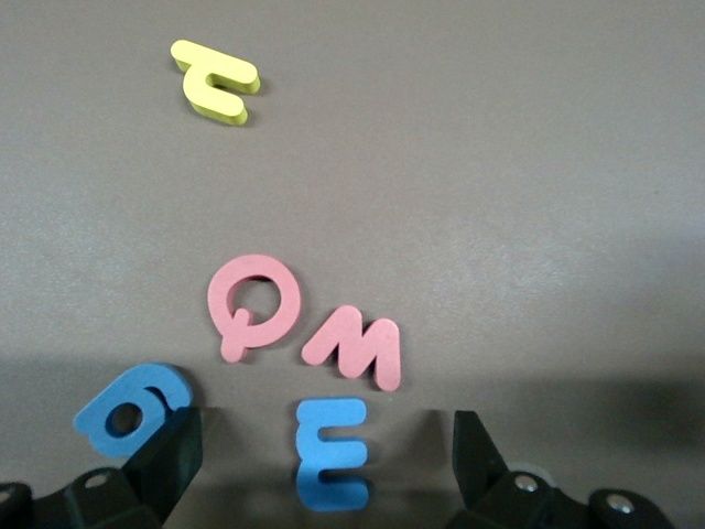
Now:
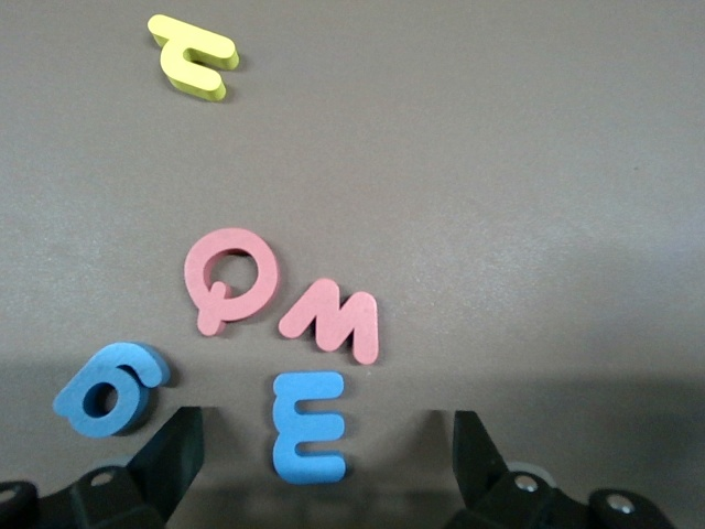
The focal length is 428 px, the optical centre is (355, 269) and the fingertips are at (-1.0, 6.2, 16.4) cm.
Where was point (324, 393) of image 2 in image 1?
[347, 421]
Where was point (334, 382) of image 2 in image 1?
[357, 410]
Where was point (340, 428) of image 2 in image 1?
[363, 456]
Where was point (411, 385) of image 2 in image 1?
[430, 405]
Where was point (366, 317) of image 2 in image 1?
[388, 344]
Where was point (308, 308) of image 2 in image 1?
[331, 335]
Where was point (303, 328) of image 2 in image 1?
[326, 356]
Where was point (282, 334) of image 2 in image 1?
[305, 361]
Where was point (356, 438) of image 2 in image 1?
[376, 461]
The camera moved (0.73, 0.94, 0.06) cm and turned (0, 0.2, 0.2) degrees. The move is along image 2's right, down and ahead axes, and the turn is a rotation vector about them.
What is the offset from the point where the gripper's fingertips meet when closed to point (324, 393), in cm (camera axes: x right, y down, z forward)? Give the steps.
In image 1: (347, 421)
Lens distortion: small
With the camera's turn undone = (347, 421) rotated by (0, -0.2, -0.2) degrees = (346, 421)
Parallax in y = 421 - 393 = 28 px
Pixels from centre = 421 - 269 = 152 px
Depth = (focal length * move down - pixels from centre * move ahead) / parallax = (428 * 0.94 - 152 * 0.06) / 28 = (402.32 - 9.12) / 28 = 393.2 / 28 = 14.0 cm
Right of the camera = (x - centre x) * depth / focal length = (324 - 355) * 14.0 / 428 = -1.0 cm
Down from the camera = (y - centre y) * depth / focal length = (393 - 269) * 14.0 / 428 = 4.1 cm
From the fingertips = (right, down, depth) - fingertips = (-1.0, 4.1, 14.0) - (-1.0, 6.2, 16.4) = (0.0, -2.1, -2.4) cm
Between the fingers? no
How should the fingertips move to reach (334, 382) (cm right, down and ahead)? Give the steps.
In image 1: (357, 410)
Lens distortion: small
With the camera's turn undone = (357, 410) rotated by (0, -0.2, -0.2) degrees = (356, 410)
Parallax in y = 410 - 382 = 28 px
Pixels from centre = 410 - 269 = 141 px
Depth = (focal length * move down - pixels from centre * move ahead) / parallax = (428 * 0.94 - 141 * 0.06) / 28 = (402.32 - 8.46) / 28 = 393.86 / 28 = 14.1 cm
Right of the camera = (x - centre x) * depth / focal length = (334 - 355) * 14.1 / 428 = -0.7 cm
Down from the camera = (y - centre y) * depth / focal length = (382 - 269) * 14.1 / 428 = 3.7 cm
From the fingertips = (right, down, depth) - fingertips = (-0.7, 3.7, 14.1) - (-1.0, 6.2, 16.4) = (0.3, -2.5, -2.3) cm
Between the fingers? no
